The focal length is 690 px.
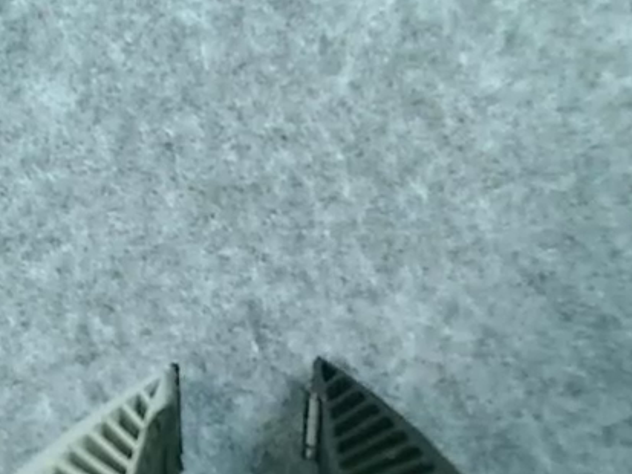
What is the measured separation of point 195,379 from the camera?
0.455 feet

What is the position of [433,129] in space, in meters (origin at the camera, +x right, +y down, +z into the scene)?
(0.024, -0.022, 0.146)

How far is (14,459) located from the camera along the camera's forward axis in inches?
5.45

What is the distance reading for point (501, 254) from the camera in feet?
0.47

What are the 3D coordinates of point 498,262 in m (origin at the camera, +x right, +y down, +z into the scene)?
(0.037, 0.005, 0.143)

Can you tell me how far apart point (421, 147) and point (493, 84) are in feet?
0.06

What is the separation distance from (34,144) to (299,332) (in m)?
0.07

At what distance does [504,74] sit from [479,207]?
2.8 centimetres

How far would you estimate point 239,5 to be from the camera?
149 millimetres

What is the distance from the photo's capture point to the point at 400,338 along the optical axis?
14.1cm

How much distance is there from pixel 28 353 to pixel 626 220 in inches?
4.90

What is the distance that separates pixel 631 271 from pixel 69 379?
115 mm

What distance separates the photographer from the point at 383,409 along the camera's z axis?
0.11 m

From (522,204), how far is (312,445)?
0.213ft

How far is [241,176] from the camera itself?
144 millimetres

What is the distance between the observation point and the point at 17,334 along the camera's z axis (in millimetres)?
139

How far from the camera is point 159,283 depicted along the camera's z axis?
0.463ft

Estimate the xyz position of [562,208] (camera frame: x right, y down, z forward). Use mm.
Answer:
(49, -5, 144)
